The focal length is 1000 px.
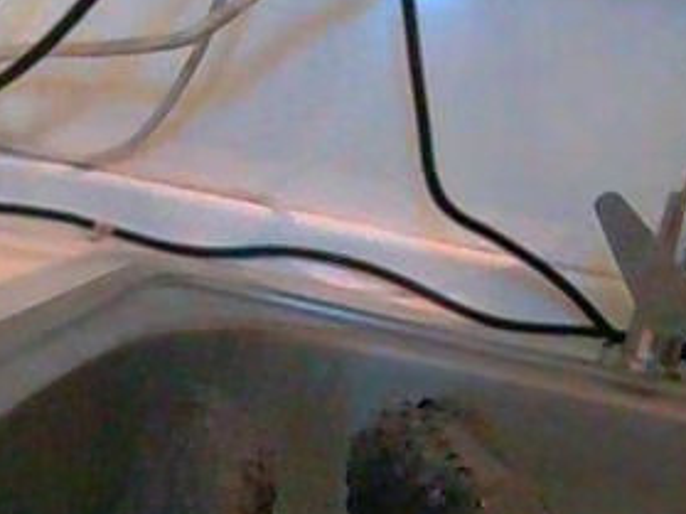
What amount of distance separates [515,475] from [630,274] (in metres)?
0.404

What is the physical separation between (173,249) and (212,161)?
5.6 cm

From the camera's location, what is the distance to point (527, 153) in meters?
0.546

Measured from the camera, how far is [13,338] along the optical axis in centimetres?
34.9

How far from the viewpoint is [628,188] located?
1.781ft

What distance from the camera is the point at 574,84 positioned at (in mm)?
537

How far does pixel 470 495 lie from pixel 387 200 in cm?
48.5

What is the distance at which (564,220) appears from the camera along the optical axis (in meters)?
0.550

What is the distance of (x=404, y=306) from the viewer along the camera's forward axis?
542mm

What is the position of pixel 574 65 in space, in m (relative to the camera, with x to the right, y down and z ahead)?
(0.118, -0.098, 0.536)

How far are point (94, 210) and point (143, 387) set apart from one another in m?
0.186

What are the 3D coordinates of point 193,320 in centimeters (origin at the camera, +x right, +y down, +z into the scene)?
(-6.8, 2.9, 44.0)

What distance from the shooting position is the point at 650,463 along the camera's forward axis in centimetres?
46.7

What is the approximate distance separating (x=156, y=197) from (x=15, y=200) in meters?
0.083

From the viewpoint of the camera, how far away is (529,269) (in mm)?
545

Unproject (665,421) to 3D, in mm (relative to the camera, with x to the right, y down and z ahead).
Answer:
(149, 77, 467)

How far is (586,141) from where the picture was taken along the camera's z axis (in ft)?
1.775

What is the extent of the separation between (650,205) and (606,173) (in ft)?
0.095
